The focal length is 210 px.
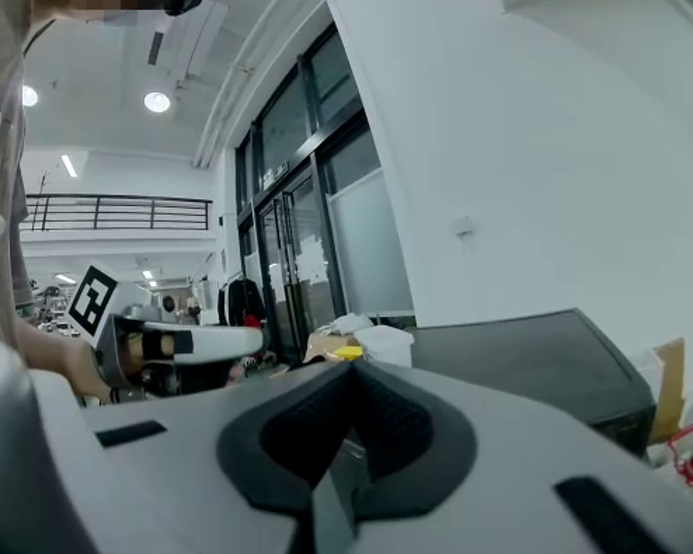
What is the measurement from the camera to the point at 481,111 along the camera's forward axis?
0.758 metres

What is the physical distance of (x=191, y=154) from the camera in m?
4.381

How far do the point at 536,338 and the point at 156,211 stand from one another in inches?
239.80

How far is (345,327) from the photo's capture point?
1603 mm

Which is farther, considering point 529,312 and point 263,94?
point 263,94

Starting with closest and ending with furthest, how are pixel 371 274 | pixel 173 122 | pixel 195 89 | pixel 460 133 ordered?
pixel 460 133 → pixel 371 274 → pixel 195 89 → pixel 173 122

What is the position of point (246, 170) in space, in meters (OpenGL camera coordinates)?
(-2.163, 2.237, -3.945)

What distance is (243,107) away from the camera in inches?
122.75

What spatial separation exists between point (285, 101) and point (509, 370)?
13.582ft

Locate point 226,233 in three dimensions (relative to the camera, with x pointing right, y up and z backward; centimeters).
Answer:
(-249.6, 86.4, -401.0)

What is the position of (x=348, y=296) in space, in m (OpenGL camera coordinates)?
(0.020, -0.194, -2.086)

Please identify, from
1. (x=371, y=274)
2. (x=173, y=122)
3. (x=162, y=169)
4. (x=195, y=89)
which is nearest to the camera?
(x=371, y=274)

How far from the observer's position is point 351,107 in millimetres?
1645

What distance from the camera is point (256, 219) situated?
339.0 centimetres

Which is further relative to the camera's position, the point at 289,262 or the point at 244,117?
the point at 244,117

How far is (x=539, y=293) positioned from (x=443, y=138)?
90.9 centimetres

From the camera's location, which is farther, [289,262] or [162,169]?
[162,169]

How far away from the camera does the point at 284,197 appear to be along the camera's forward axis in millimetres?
2701

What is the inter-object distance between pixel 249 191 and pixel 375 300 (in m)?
3.412

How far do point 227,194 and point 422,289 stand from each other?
15.122 feet

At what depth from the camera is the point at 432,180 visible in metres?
1.022

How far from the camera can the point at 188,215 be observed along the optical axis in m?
4.321

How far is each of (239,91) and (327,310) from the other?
4.375m
